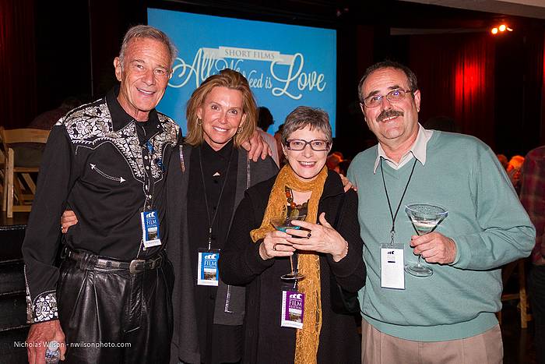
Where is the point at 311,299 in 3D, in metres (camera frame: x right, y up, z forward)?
(0.18, -0.55, 2.40)

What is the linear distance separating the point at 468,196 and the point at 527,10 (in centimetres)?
751

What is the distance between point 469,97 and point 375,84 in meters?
14.3

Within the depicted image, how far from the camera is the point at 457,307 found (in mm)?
2250

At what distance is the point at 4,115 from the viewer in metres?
9.45

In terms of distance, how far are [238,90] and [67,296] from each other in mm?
1354

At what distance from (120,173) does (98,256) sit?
40cm

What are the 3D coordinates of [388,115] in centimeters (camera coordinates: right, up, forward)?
(55, 31, 241)

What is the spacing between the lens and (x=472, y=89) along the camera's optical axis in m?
15.5

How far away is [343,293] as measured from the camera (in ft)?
7.86

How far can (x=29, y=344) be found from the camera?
231 cm

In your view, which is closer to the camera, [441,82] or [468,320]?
[468,320]

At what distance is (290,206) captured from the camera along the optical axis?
244 cm

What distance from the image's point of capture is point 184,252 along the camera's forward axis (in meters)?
2.68

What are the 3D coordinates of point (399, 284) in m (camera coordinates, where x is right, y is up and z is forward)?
(0.56, -0.46, 2.26)

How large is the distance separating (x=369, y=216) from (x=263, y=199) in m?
0.52

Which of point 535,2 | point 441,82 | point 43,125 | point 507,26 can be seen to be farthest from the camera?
point 441,82

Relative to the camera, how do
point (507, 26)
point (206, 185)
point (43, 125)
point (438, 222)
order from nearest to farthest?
point (438, 222) → point (206, 185) → point (43, 125) → point (507, 26)

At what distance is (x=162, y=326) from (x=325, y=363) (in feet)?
2.75

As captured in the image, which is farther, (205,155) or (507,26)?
(507,26)

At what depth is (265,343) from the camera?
7.93 ft

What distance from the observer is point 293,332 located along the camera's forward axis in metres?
2.42

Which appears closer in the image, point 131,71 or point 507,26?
point 131,71
